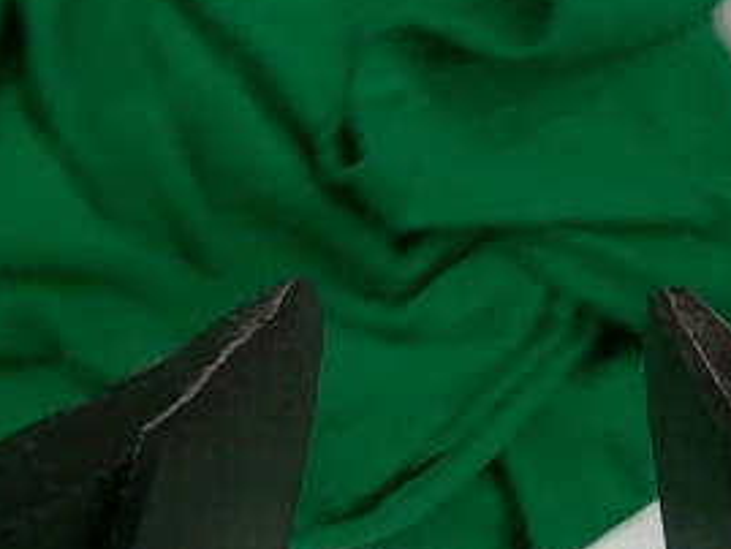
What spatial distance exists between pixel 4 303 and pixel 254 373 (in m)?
0.13

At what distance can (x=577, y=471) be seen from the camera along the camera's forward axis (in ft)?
0.94

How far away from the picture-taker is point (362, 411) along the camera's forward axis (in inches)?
10.08

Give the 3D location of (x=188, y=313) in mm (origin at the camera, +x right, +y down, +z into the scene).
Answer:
(-38, 8, 243)

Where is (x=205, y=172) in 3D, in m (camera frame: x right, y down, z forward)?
(-0.038, -0.025, 0.263)

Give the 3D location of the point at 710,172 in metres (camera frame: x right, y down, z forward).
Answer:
(0.091, -0.027, 0.273)

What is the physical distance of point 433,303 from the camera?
10.69 inches

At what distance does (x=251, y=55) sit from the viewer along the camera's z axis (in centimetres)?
26.1

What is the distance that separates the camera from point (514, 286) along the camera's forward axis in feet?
0.90

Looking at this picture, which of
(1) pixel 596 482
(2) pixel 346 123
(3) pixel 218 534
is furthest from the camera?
(1) pixel 596 482

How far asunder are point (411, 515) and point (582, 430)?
0.173 feet

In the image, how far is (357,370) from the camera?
25.8 centimetres

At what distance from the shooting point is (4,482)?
0.09m

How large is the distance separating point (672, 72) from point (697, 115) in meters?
0.01

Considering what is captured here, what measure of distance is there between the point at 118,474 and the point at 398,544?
0.674 ft

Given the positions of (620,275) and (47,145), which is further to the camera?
(620,275)

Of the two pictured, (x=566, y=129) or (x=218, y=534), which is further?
(x=566, y=129)

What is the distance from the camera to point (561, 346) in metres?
0.28

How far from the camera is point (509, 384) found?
0.27 metres

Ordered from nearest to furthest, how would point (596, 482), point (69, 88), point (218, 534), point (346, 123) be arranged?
point (218, 534), point (69, 88), point (346, 123), point (596, 482)

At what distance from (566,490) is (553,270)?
0.201ft

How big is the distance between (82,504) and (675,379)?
0.06 m
